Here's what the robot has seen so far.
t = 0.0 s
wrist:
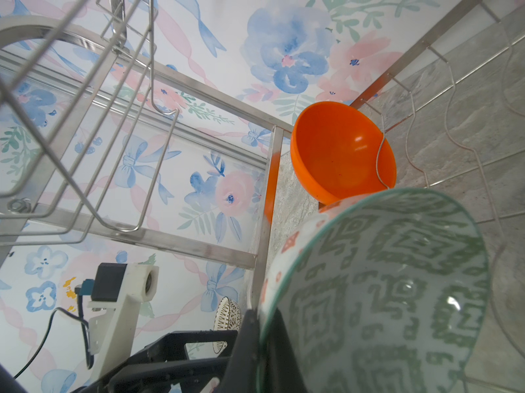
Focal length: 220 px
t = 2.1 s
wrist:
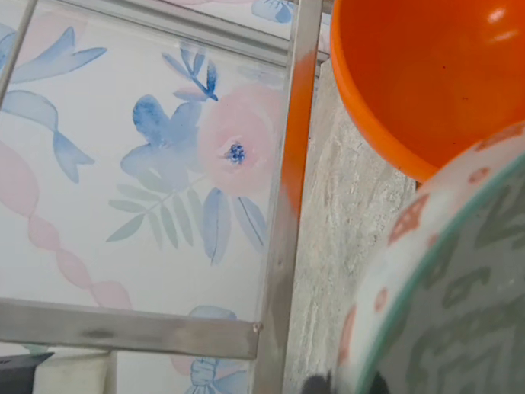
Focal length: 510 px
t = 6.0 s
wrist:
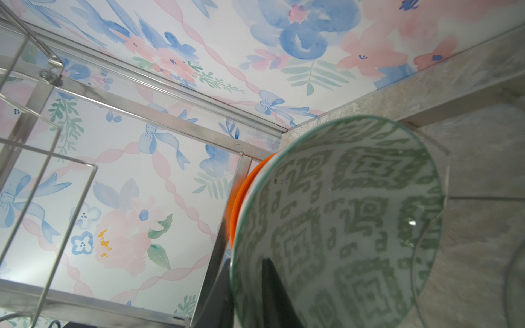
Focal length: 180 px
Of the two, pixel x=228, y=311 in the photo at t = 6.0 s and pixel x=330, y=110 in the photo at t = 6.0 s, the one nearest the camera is pixel x=228, y=311 in the photo at t = 6.0 s.
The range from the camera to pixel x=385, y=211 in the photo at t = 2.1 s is 43.7 cm.
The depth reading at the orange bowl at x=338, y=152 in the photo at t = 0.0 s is 24.7 cm.
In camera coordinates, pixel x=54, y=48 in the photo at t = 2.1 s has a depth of 64.2 cm.
